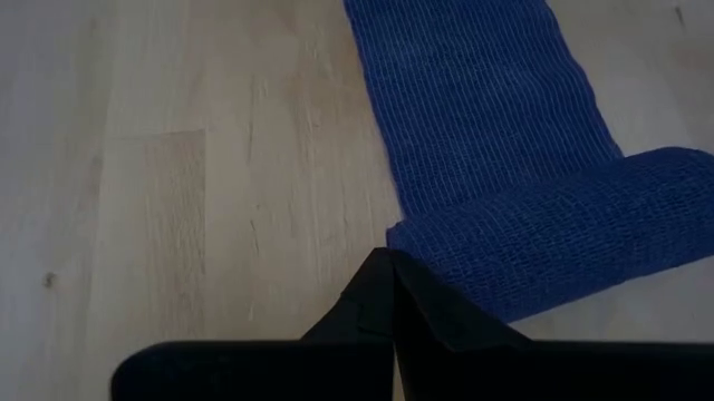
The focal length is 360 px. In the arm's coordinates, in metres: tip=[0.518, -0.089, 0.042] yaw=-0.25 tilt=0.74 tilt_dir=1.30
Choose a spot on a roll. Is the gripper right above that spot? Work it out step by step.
Roll: pixel (430, 238)
Spot straight below the gripper: (385, 281)
Error right in the image ~ 0.013 m
Error up in the image ~ 0.010 m
Image right, in the arm's axes = (cos(yaw), sin(yaw)) = (cos(-0.25), sin(-0.25)) = (0.969, -0.247)
Image up, in the arm's axes = (-sin(yaw), cos(yaw)) = (0.247, 0.969)
Move = error right * image right + error up * image up = 0.013 * (0.969, -0.247) + 0.010 * (0.247, 0.969) = (0.015, 0.006) m
Goal = tip + move = (0.518, -0.089) + (0.015, 0.006) = (0.533, -0.083) m
Distance to move = sqrt(0.015**2 + 0.006**2) = 0.016 m
Lined up (within 0.02 m)? 0.016 < 0.02, so yes
